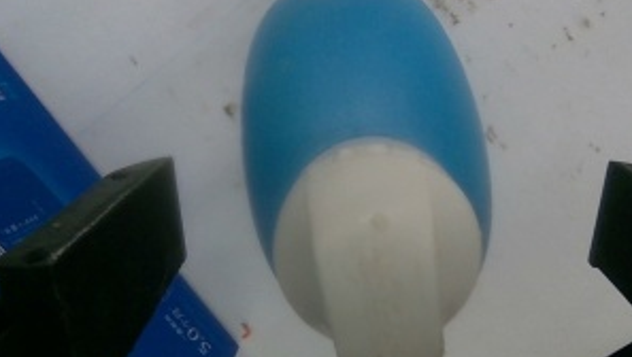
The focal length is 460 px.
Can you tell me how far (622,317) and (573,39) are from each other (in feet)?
0.557

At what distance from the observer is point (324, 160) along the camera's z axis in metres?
0.073

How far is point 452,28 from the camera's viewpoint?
237 mm

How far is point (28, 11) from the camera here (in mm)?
252

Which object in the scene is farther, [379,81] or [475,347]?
[475,347]

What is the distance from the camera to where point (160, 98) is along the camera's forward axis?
25.8 cm

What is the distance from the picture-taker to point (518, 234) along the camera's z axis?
0.859 ft

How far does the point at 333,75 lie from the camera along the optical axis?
8.5 cm

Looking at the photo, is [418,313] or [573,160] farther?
[573,160]

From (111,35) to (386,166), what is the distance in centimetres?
23.2

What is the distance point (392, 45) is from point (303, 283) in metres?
0.052

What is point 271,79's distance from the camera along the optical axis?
3.69 inches

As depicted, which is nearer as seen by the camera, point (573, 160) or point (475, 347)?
point (573, 160)

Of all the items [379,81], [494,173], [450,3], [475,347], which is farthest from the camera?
[475,347]

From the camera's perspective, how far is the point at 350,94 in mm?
83

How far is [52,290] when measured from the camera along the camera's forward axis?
0.065 metres

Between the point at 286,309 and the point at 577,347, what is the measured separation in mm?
180

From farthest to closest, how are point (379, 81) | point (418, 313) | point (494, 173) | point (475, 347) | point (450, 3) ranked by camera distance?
point (475, 347), point (494, 173), point (450, 3), point (379, 81), point (418, 313)

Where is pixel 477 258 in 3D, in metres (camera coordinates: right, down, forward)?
(0.025, 0.013, 0.071)

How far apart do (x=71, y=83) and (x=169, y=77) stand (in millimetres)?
56

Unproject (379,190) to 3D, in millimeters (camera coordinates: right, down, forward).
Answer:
(9, 2, 66)

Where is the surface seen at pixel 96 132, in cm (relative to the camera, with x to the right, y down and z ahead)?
(-12.4, -2.6, 26.5)

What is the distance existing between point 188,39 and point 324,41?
18.0 centimetres
